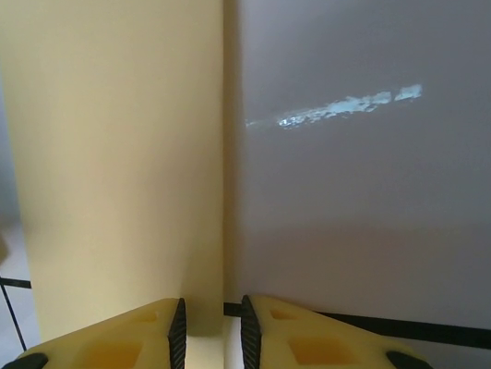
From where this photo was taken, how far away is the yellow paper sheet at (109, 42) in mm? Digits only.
95
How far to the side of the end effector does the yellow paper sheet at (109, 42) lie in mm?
left: 28
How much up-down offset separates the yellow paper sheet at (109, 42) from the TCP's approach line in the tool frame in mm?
up: 62
